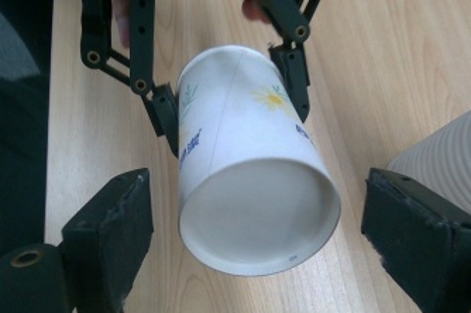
how wide is the white paper cup at (261, 205), more than 6.7 centimetres?
[A] No
[B] Yes
[A] No
The white paper cup at (261, 205), length end to end?
[A] 9.8 centimetres
[B] 6.0 centimetres
[C] 3.6 centimetres
[A] 9.8 centimetres
distance from camera to the white paper cup at (261, 205)?
[A] 22.5 centimetres
[B] 10.4 centimetres
[C] 48.9 centimetres
[D] 4.8 centimetres
[B] 10.4 centimetres
